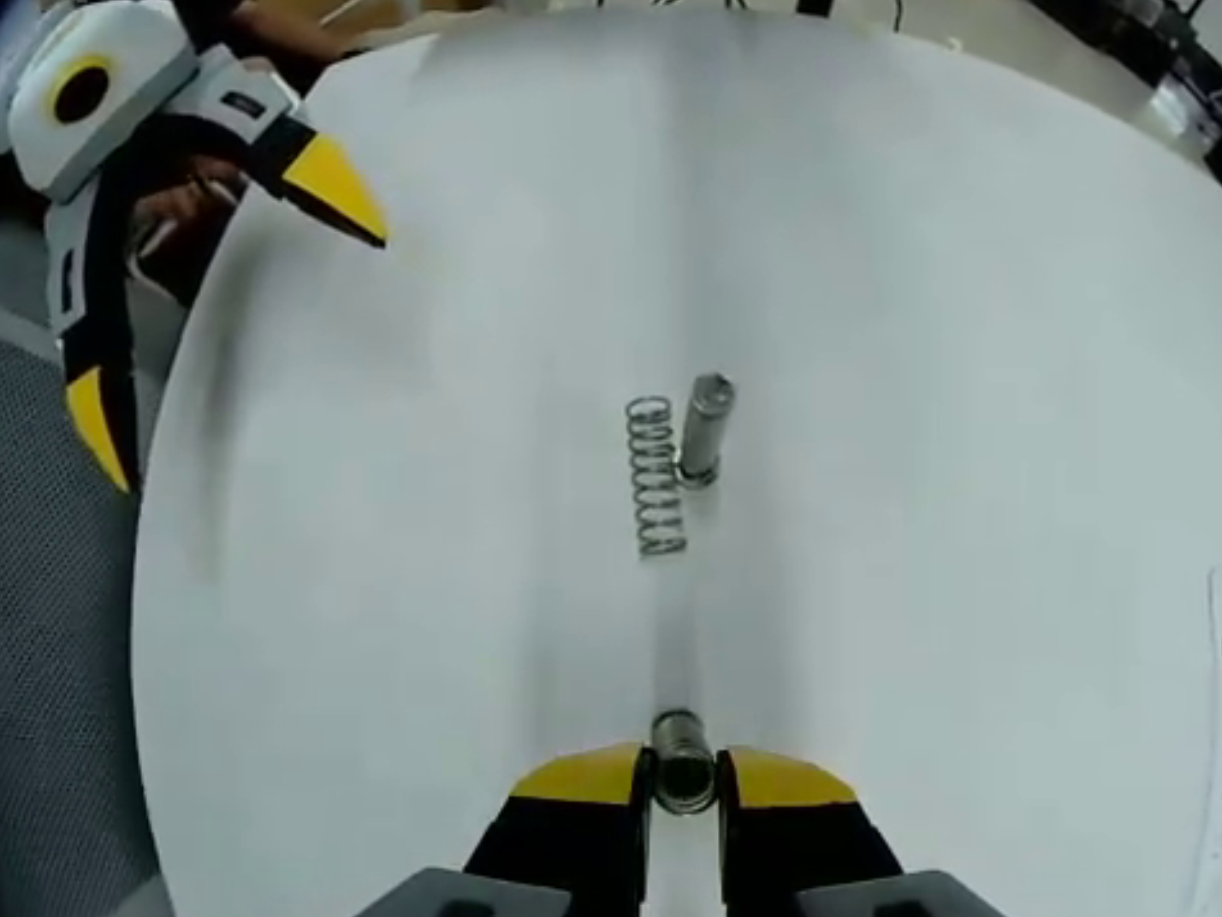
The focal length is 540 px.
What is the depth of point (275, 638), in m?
0.17
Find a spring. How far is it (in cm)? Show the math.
Position in the image: (661, 530)
Edge pixels: (646, 396), (662, 552)
Apparent size = √((662 - 646)² + (552 - 396)²) = 157 px
Real size ≈ 5.7 cm
Depth = focal length · real size / apparent size = 540 · 5.7 / 157 = 19.6 cm
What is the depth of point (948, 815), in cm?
16.3
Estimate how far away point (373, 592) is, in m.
0.18
